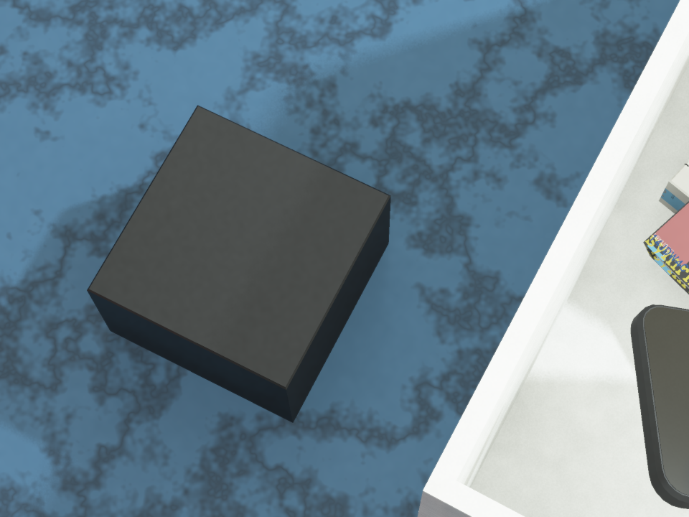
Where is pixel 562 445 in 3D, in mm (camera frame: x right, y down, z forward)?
(102, 87, 683)

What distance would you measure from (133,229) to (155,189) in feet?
0.07

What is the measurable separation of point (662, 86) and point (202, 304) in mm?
228

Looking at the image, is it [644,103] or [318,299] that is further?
[318,299]

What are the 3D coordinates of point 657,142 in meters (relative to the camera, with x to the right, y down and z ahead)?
(0.157, -0.058, 0.734)

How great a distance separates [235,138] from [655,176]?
0.21 meters

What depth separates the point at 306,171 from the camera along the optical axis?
664mm

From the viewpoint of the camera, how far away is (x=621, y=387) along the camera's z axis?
692 mm

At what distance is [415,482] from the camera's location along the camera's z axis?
68.2 centimetres

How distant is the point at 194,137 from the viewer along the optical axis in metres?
0.67

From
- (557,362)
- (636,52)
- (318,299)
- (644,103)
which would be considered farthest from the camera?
(636,52)

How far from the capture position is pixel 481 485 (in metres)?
0.68

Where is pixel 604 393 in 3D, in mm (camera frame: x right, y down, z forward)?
(123, 64, 691)

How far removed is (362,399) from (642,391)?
0.21 meters

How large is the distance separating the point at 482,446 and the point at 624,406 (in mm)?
157

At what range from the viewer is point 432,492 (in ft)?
1.51

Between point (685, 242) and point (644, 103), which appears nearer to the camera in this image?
point (644, 103)

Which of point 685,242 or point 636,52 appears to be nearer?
point 685,242

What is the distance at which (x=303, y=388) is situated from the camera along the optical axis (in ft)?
2.21

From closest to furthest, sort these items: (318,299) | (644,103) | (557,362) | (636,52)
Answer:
1. (644,103)
2. (318,299)
3. (557,362)
4. (636,52)

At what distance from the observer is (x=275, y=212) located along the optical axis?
65.8 centimetres

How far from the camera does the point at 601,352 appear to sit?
2.290ft

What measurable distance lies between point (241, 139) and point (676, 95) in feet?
0.75
